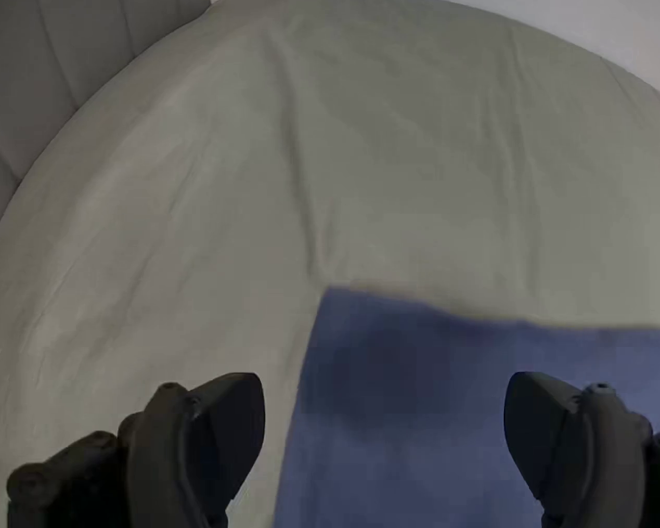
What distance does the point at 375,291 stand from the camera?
156 millimetres

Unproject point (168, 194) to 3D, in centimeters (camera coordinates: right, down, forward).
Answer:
(-12.3, -4.9, 20.0)

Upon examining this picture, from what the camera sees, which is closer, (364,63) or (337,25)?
(364,63)

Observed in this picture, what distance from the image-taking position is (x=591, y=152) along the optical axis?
209 millimetres

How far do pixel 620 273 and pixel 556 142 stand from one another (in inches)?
5.78

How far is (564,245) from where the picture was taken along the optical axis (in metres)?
0.161

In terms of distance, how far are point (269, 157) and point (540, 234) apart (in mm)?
202

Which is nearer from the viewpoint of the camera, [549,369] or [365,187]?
[549,369]

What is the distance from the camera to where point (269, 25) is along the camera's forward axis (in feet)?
1.194

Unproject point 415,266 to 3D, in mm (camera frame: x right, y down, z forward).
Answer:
(48, 1, 162)

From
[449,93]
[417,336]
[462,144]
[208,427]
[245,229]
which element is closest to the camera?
[208,427]

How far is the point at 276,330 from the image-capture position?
0.494 ft

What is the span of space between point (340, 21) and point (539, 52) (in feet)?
1.178

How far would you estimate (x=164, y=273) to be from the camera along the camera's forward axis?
0.170 metres

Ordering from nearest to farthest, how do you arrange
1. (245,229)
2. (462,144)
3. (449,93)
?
(245,229)
(462,144)
(449,93)

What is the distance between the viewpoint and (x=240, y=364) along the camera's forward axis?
14.3cm

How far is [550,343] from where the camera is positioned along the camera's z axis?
0.436 feet

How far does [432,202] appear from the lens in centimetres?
18.3

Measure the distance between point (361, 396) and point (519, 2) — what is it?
83.9cm

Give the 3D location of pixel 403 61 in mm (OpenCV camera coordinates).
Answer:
(77, -235, 282)

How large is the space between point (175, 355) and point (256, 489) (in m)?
0.080

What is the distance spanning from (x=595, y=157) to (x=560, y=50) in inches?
16.51

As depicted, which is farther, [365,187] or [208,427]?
[365,187]
